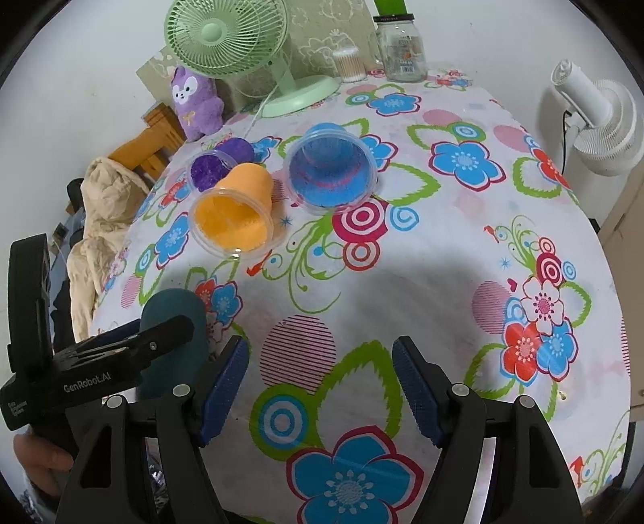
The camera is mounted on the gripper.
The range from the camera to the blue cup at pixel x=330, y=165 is 24.5 cm.
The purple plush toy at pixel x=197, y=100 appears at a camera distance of 41.2 cm.
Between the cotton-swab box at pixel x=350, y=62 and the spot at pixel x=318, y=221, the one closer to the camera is the spot at pixel x=318, y=221.
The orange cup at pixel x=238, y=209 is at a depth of 25.2 cm.
